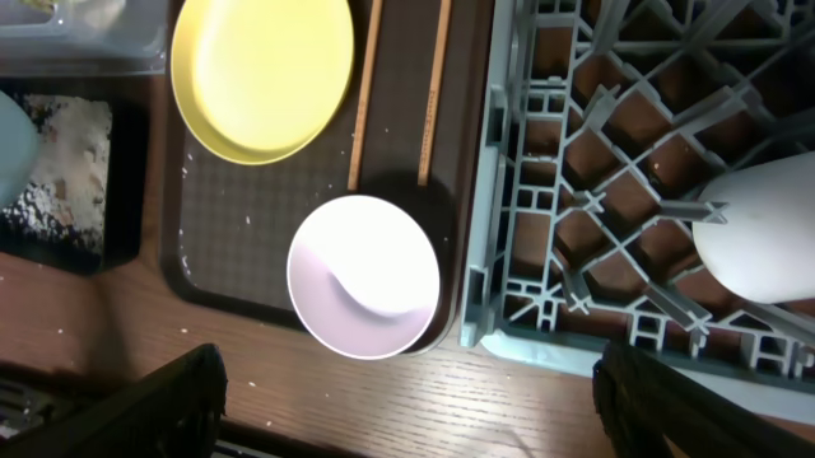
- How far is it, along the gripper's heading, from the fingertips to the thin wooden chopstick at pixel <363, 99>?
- Roughly 10.9 inches ahead of the tips.
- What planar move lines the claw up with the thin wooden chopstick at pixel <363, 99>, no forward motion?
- 1.4 inches to the left and 1.0 inches up to line up with the thin wooden chopstick at pixel <363, 99>.
